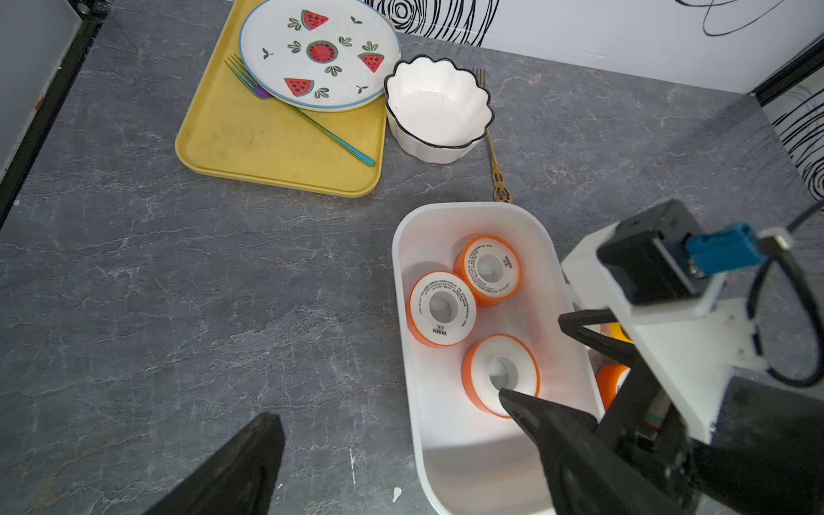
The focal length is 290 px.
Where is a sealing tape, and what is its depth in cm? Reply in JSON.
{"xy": [499, 365], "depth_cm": 29.6}
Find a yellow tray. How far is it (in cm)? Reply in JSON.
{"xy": [244, 138], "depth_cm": 33.9}
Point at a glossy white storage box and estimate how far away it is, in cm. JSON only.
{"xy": [476, 455], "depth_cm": 26.9}
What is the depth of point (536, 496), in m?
0.228
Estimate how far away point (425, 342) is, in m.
0.283
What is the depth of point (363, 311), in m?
0.299
